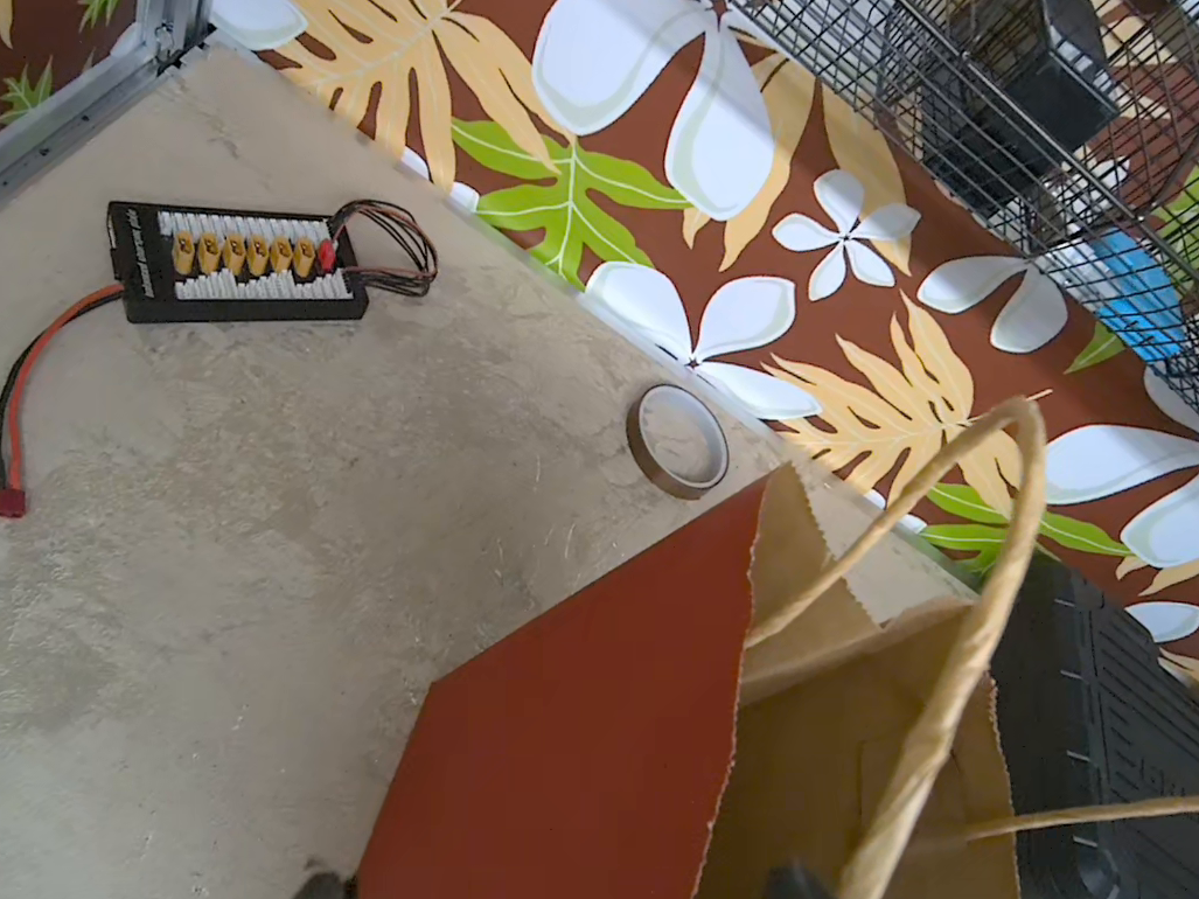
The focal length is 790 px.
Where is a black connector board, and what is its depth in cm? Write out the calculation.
Pixel: (202, 262)
Edge pixels: (112, 261), (355, 261)
Apparent span = 355 - 112 = 243 px
True span ≈ 13.7 cm
Distance = focal length * true span / apparent span = 790 * 13.7 / 243 = 44.5 cm
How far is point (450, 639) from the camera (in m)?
0.45
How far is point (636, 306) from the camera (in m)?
0.67
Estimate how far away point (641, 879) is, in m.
0.17
